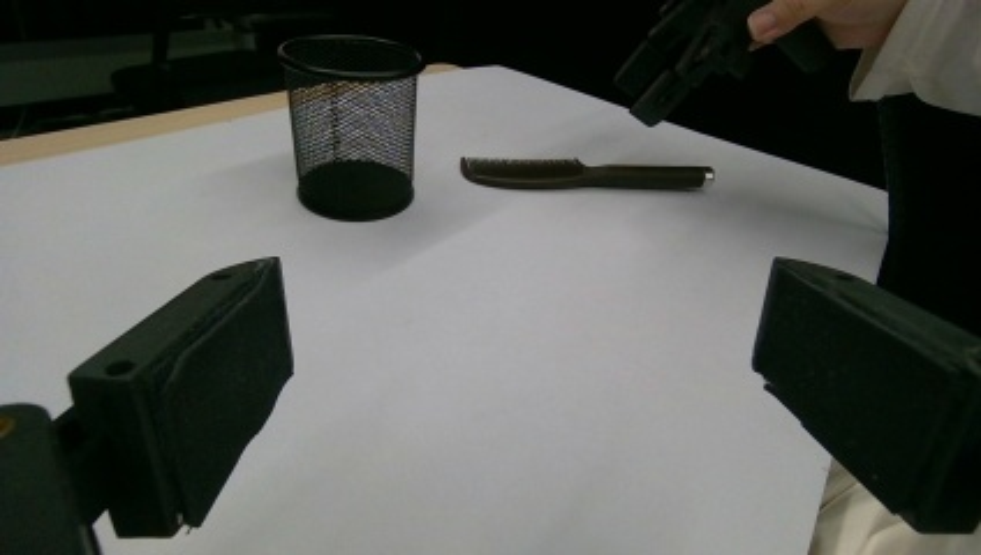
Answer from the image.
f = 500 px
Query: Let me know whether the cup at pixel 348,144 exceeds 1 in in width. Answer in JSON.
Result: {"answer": true}
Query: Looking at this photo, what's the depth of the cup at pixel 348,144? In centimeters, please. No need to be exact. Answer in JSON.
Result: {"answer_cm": 31}
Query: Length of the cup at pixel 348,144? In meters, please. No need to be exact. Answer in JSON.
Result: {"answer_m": 0.13}
